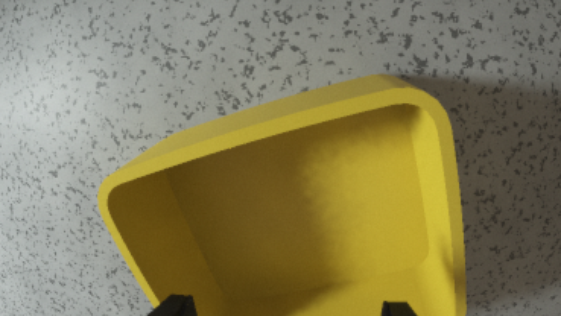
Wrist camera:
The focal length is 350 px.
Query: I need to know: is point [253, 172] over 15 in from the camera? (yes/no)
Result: no
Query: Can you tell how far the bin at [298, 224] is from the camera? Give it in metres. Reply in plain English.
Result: The bin at [298, 224] has a depth from the camera of 0.182 m.
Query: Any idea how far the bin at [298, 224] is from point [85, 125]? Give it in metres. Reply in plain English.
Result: The distance from the bin at [298, 224] to point [85, 125] is 0.138 m.
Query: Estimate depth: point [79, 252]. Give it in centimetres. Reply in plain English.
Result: Measured from the camera, point [79, 252] is 21.8 cm away.
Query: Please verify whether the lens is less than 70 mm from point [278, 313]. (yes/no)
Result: no
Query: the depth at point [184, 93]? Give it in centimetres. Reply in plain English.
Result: In camera coordinates, point [184, 93] has a depth of 17.1 cm.
